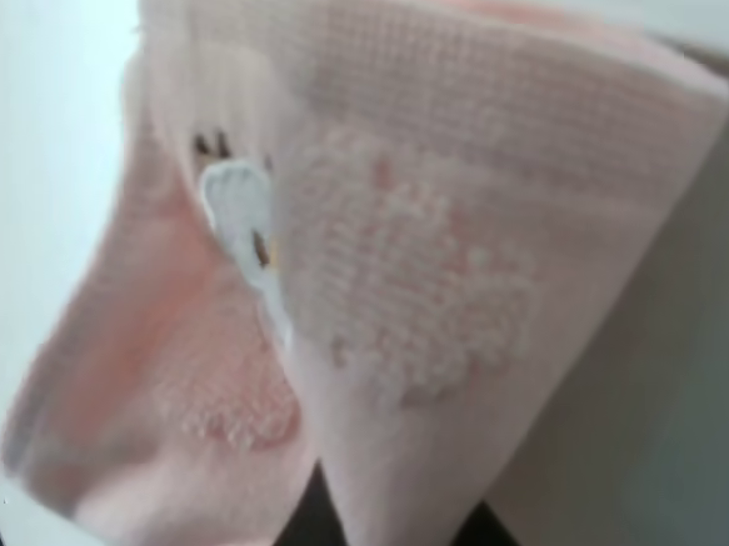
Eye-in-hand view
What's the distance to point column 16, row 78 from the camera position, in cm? approximately 34.3 centimeters
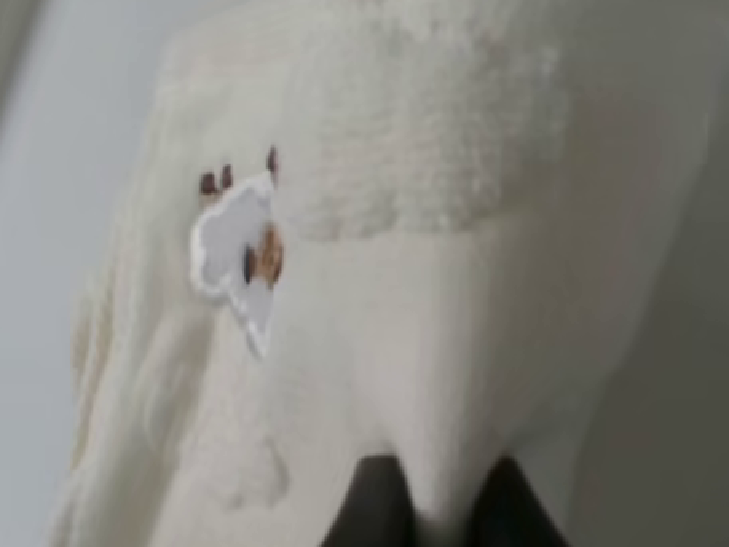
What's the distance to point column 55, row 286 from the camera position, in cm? approximately 25.6 centimeters
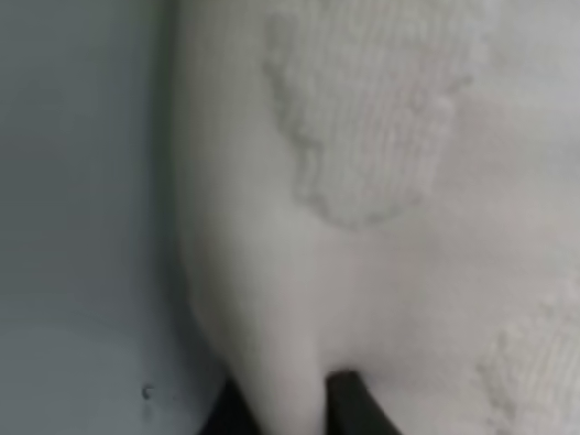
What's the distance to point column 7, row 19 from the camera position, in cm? approximately 9.5 centimeters
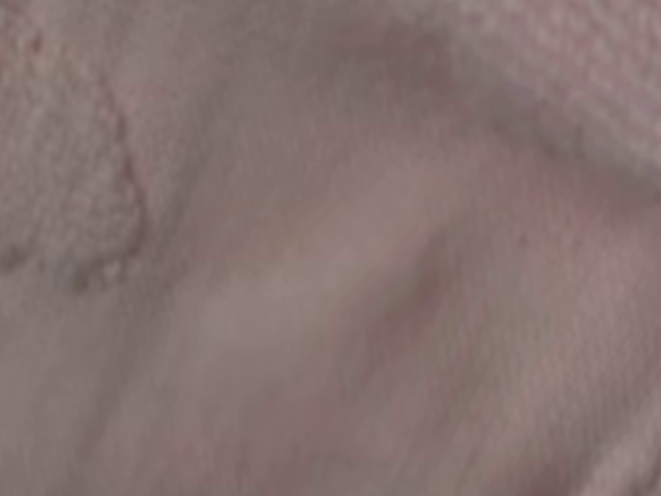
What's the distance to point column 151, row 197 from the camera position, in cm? approximately 13.2 centimeters
